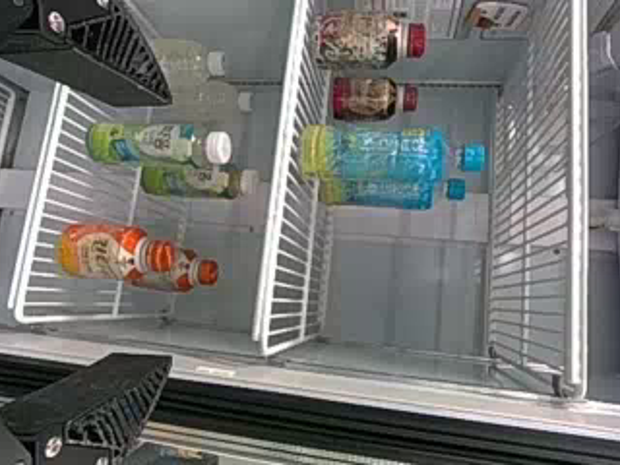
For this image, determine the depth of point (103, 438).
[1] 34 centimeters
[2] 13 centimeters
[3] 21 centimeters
[2] 13 centimeters
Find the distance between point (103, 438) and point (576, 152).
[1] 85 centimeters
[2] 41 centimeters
[2] 41 centimeters
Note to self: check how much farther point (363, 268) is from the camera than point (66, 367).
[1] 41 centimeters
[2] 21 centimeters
[1] 41 centimeters
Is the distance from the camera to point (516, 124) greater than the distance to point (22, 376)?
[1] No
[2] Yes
[2] Yes
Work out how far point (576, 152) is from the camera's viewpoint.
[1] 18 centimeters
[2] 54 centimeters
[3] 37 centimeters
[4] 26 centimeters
[3] 37 centimeters
